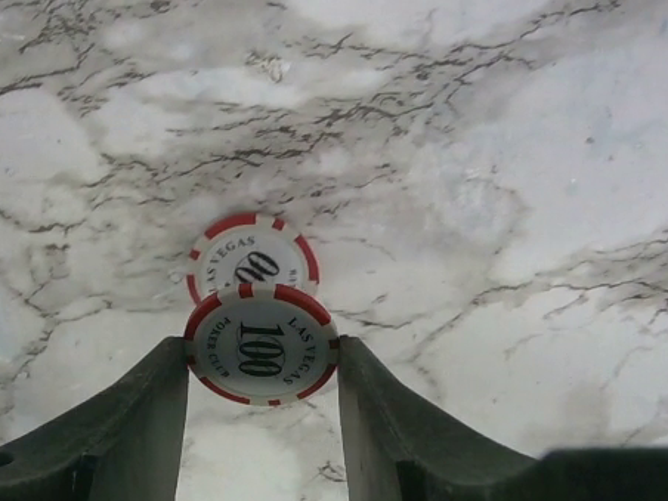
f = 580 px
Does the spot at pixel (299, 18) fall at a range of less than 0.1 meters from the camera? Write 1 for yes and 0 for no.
0
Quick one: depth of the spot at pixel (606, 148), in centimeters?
18 centimeters
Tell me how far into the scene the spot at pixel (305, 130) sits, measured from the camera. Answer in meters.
0.17 meters
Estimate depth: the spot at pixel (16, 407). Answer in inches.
8 inches
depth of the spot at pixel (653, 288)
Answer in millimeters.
208 millimeters
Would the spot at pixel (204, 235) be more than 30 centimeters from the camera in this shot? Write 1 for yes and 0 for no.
0
